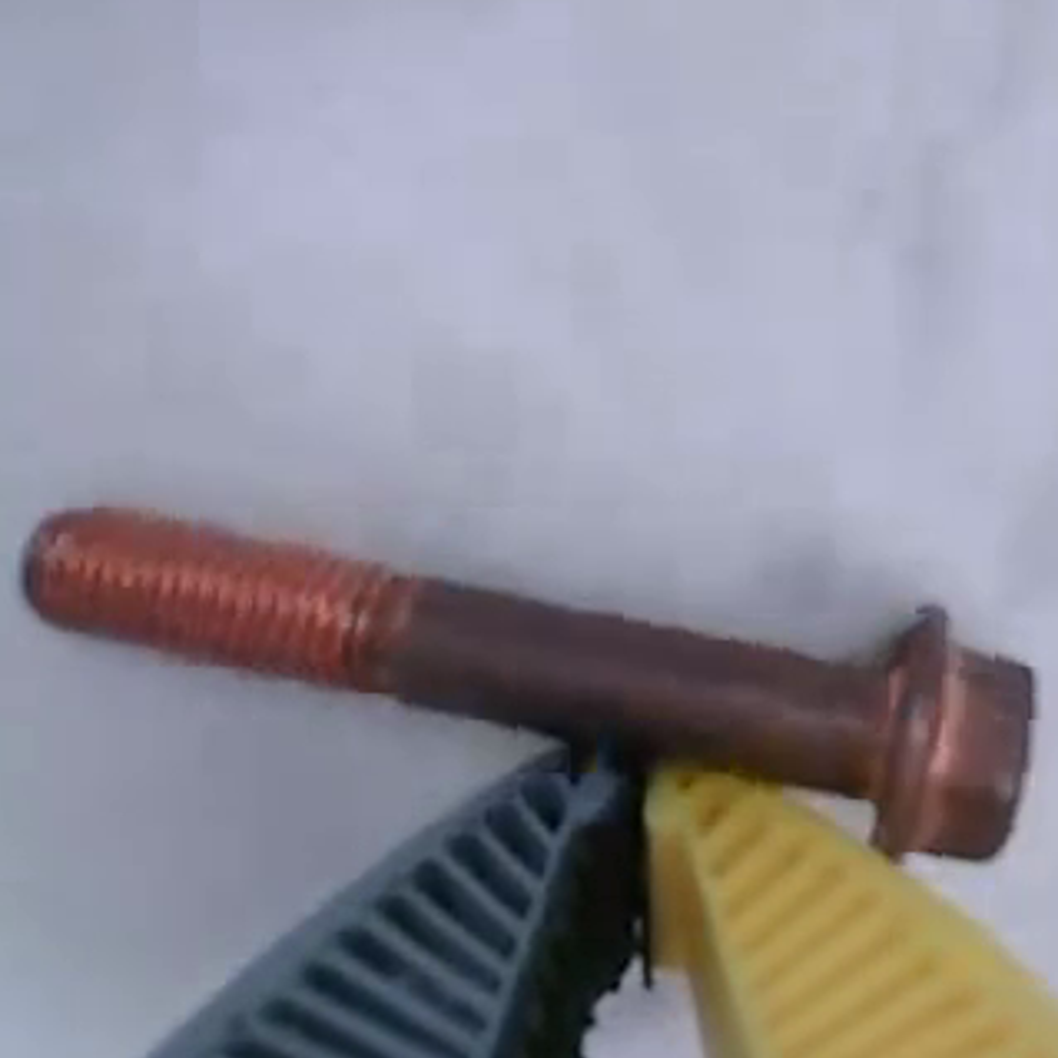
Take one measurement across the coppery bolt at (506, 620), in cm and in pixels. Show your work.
Real size ≈ 7.5 cm
Edge pixels: (91, 507), (1028, 763)
Apparent size = √((1028 - 91)² + (763 - 507)²) = 971 px
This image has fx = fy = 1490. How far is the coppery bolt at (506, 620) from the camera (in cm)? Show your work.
Depth = focal length · real size / apparent size = 1490 · 7.5 / 971 = 11.5 cm
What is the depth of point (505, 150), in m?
0.107
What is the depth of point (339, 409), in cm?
11.4
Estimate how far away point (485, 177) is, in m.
0.107
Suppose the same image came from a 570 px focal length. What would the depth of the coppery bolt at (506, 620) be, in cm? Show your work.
Depth = focal length · real size / apparent size = 570 · 7.5 / 971 = 4.4 cm
